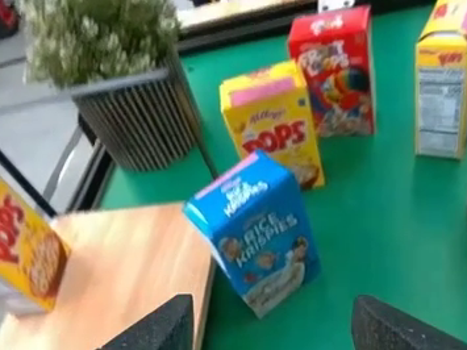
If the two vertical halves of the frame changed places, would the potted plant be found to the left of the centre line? No.
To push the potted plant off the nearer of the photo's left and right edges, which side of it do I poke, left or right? Right.
